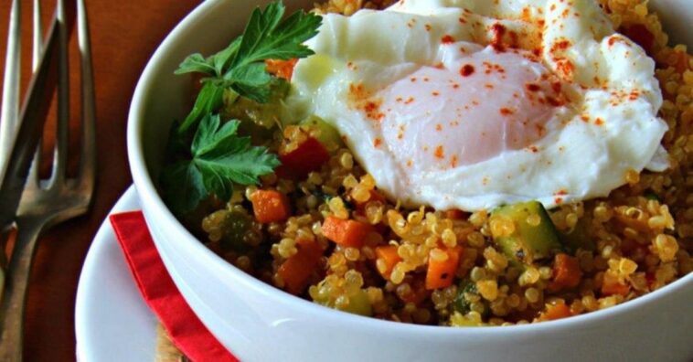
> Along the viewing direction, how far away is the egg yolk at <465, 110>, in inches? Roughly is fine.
13 inches or so.
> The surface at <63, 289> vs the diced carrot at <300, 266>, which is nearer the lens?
The diced carrot at <300, 266> is closer.
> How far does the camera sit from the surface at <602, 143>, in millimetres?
Around 330 millimetres.
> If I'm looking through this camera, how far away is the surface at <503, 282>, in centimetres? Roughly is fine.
Roughly 31 centimetres from the viewpoint.
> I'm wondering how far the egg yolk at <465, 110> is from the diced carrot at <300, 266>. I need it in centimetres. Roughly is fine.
It comes to 6 centimetres.
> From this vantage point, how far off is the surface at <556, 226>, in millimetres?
It's about 314 millimetres away.
